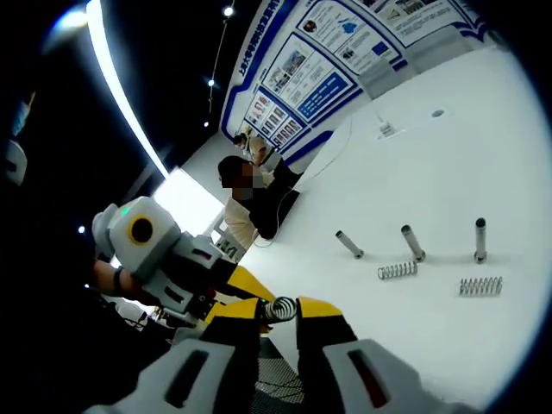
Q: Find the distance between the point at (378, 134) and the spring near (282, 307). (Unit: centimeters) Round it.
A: 59 centimeters
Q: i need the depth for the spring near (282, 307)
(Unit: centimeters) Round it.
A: 10 centimeters
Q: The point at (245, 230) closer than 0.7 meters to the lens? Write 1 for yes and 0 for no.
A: 0
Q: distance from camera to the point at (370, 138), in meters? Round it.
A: 0.52 meters
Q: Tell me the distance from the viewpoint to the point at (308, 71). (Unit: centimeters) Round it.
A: 184 centimeters
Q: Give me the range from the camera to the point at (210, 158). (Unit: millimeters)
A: 4444 millimeters
